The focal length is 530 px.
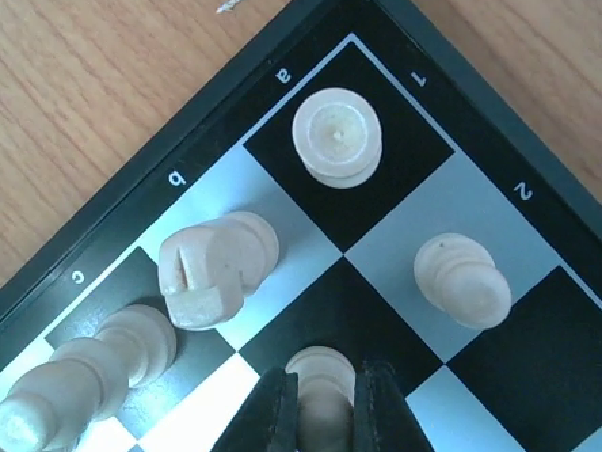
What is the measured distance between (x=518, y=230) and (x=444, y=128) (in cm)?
2.6

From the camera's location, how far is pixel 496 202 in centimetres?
10.7

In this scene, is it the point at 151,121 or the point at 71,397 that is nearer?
the point at 71,397

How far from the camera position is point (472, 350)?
4.36 inches

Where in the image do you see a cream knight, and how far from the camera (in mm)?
[213, 270], 78 mm

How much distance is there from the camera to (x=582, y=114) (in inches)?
4.67

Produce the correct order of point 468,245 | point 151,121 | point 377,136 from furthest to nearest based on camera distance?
point 151,121 → point 468,245 → point 377,136

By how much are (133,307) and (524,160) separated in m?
0.087

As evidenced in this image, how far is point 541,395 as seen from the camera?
11.0 cm

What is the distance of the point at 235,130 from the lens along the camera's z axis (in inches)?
4.43

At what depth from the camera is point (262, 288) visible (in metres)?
0.115

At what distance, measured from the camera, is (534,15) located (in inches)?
4.64

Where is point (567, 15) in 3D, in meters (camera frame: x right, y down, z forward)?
(0.061, -0.048, 0.117)

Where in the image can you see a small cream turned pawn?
(320, 368)

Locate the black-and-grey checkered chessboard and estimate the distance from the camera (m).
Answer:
[537,160], 0.105 m

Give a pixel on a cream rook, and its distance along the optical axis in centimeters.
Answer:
[339,136], 8.0 centimeters

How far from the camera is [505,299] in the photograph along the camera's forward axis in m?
0.083

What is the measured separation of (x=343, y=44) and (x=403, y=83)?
0.015 metres

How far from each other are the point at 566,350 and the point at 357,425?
0.178 feet

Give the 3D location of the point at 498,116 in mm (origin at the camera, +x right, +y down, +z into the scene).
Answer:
(40, -22, 106)

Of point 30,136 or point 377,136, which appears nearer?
point 377,136
